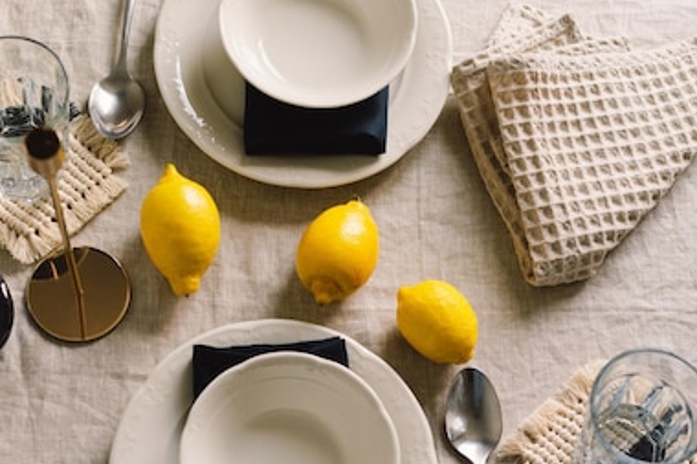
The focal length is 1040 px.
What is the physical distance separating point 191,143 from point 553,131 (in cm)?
39

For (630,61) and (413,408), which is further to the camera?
(630,61)

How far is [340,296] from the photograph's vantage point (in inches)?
40.3

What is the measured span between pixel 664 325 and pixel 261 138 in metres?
0.46

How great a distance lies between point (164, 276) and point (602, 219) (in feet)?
1.50

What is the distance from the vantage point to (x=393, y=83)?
3.75ft

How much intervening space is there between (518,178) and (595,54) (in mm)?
198

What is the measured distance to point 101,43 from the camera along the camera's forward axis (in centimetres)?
117

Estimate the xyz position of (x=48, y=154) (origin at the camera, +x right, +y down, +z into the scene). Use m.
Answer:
(-0.23, -0.06, 0.79)

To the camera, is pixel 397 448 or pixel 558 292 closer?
pixel 397 448

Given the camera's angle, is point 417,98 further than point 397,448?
Yes

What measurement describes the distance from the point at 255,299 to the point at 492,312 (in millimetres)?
245

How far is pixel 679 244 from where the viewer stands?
1134 mm

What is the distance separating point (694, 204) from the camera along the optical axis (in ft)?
3.80

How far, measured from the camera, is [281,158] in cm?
109

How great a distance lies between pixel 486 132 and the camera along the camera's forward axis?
1.13 m

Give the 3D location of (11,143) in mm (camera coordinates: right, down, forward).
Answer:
(-321, -84, 991)

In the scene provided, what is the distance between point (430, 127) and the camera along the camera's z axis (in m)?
1.12

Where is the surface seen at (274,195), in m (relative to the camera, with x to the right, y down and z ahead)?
(-0.08, -0.04, 1.11)

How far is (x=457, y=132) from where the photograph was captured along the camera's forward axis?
1.16m

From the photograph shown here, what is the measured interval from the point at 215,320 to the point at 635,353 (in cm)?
41
